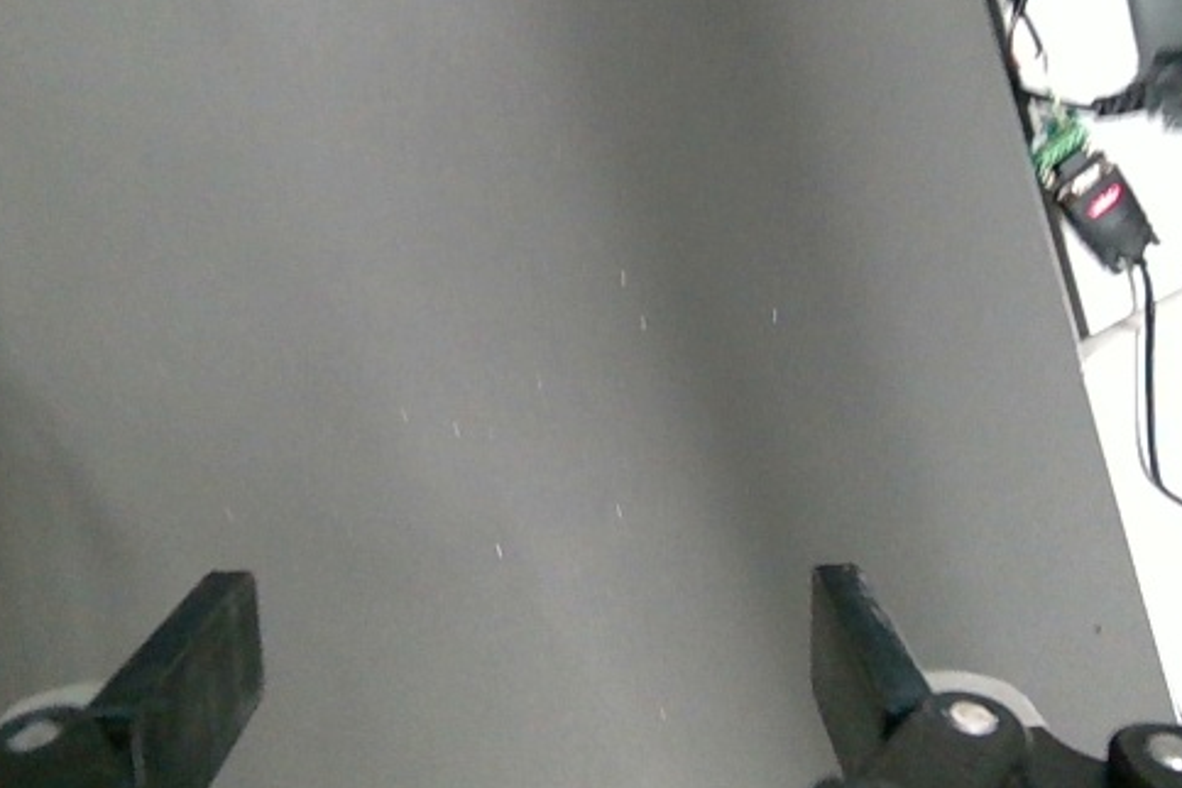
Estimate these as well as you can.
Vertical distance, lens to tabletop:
402 mm
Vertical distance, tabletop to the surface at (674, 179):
0 mm
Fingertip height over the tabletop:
252 mm
